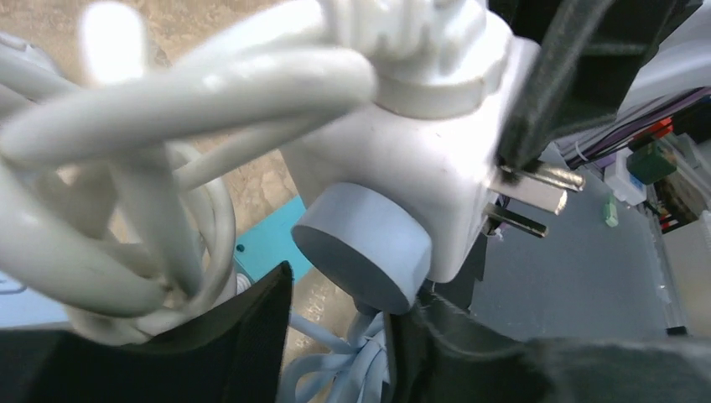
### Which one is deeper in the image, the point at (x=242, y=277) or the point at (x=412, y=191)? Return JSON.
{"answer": "point at (x=242, y=277)"}

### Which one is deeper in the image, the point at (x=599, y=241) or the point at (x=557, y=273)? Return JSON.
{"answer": "point at (x=599, y=241)"}

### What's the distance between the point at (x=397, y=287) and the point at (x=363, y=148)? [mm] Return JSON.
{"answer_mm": 33}

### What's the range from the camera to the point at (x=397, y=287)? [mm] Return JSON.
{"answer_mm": 84}

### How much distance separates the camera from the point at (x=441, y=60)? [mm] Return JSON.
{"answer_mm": 66}

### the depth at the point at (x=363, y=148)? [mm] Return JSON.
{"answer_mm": 78}

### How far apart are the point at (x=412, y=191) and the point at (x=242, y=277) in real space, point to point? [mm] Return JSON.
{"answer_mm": 223}

